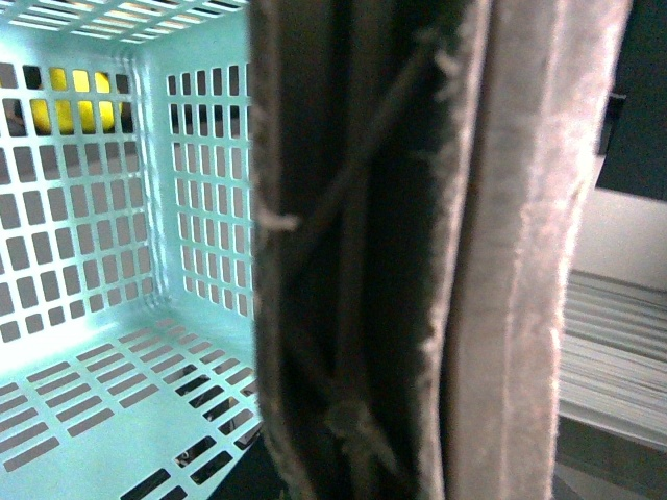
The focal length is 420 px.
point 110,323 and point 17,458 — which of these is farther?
point 110,323

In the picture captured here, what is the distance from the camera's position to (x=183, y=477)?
0.716 feet

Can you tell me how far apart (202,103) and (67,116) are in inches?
3.36

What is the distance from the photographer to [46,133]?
26.8cm

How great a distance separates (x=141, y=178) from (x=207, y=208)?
2.10 inches

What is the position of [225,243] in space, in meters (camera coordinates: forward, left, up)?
(0.342, 0.088, 0.010)

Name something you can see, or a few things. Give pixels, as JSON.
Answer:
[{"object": "dark brown handle", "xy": [354, 260]}]

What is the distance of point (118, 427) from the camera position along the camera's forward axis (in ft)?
0.799

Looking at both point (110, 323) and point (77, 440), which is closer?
point (77, 440)

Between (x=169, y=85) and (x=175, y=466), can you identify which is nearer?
(x=175, y=466)

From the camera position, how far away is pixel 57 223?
26.9cm

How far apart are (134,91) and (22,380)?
0.212m

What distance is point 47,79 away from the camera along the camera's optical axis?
0.812ft

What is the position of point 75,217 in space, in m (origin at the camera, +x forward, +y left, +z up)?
(0.297, 0.185, 0.028)

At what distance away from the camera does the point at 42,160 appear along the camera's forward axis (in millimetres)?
265

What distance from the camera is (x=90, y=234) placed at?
0.316 meters

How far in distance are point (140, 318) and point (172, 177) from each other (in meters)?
0.119

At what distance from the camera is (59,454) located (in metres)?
0.227
